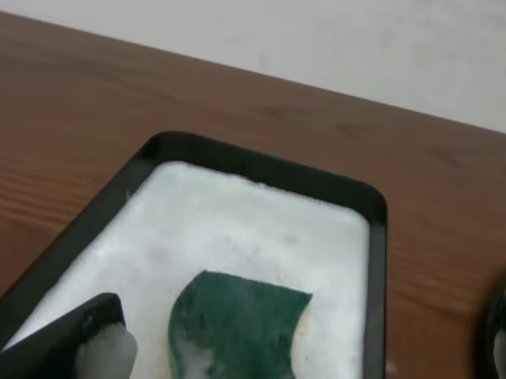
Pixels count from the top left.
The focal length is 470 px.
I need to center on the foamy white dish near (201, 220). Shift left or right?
Left.

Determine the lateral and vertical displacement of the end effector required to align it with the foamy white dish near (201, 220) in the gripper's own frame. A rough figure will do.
Left: 7 centimeters and down: 11 centimeters.

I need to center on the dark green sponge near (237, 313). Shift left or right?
Left.

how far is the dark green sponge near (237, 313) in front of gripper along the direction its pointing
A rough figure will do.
12 centimeters.

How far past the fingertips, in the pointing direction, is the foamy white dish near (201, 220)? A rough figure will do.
20 centimeters.

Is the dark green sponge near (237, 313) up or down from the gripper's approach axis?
Down.

